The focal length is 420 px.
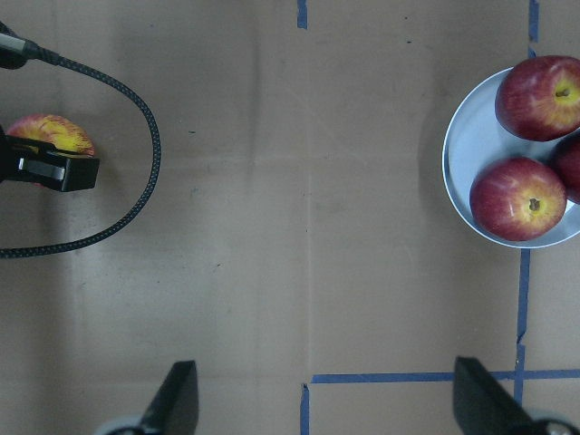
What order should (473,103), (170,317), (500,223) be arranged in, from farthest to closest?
(170,317), (473,103), (500,223)

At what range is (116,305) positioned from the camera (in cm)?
44.8

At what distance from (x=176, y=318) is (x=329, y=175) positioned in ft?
0.733

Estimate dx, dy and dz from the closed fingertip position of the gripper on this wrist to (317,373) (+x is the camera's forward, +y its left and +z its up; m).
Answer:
(0.297, -0.017, -0.111)

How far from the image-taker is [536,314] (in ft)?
1.490

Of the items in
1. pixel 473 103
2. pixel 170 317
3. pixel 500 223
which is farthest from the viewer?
pixel 170 317

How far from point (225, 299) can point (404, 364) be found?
207 mm

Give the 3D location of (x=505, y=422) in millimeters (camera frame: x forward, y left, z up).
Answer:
(110, -56, -54)

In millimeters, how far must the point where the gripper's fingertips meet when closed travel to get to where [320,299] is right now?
292

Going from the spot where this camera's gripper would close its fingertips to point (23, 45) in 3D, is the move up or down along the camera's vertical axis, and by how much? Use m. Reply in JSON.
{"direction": "up", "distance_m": 0.172}

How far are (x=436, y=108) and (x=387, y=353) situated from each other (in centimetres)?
26.5

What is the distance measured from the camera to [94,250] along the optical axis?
0.443 m

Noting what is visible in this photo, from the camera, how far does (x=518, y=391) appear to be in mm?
462

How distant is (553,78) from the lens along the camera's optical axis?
36.0 cm

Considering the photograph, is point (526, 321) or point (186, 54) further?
point (526, 321)

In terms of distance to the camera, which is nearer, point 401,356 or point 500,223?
point 500,223

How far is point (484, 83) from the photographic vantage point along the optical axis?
0.413m

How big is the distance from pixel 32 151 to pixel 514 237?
42.0 centimetres

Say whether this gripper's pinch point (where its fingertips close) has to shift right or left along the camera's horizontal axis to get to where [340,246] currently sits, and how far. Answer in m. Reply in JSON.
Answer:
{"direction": "right", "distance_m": 0.040}

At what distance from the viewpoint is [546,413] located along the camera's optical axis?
0.464 meters

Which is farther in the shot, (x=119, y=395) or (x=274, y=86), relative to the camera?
(x=119, y=395)

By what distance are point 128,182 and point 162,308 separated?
5.43 inches

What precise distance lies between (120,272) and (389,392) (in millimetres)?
318

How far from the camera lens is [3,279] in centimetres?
44.4

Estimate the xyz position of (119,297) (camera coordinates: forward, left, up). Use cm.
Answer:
(44.8, 18.3, -8.4)

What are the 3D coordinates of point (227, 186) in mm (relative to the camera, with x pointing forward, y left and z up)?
(439, 67, 34)

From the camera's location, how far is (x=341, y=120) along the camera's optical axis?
434mm
